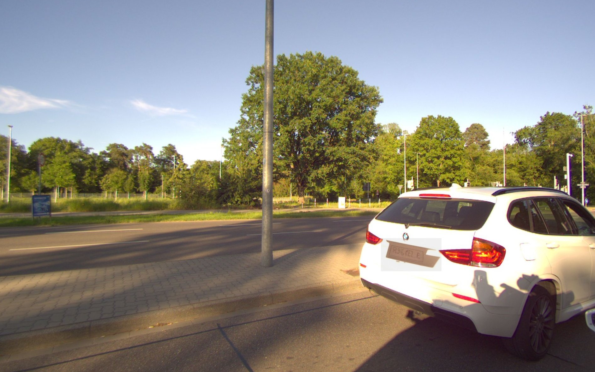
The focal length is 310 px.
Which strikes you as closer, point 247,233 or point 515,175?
point 247,233

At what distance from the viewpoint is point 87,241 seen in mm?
8346

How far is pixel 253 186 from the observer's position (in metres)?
27.8

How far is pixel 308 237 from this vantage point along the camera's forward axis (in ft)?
30.6

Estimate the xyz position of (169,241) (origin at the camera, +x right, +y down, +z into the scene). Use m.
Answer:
(-3.43, 1.43, 8.33)

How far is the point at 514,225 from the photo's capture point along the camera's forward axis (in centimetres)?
278

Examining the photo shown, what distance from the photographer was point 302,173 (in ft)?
138

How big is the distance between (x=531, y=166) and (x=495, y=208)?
85.1m

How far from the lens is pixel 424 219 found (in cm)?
289

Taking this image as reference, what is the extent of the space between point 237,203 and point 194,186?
4340 millimetres

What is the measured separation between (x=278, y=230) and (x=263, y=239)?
222 centimetres

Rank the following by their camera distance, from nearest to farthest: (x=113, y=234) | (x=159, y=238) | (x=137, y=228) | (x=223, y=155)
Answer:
(x=159, y=238) < (x=113, y=234) < (x=137, y=228) < (x=223, y=155)

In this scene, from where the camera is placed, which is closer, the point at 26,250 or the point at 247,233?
the point at 26,250

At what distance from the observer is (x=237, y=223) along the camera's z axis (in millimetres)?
13359

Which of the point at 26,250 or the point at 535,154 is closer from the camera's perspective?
the point at 26,250

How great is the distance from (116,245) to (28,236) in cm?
366

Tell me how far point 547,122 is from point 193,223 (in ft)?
306

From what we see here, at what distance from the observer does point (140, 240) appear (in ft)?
28.1

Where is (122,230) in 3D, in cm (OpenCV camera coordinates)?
(-601, 147, 1070)

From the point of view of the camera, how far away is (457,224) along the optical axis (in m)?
2.65

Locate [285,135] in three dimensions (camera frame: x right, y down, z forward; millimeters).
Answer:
(-1466, -5588, 36171)

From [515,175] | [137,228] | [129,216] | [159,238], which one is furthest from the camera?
[515,175]

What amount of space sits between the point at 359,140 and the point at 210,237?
105 feet
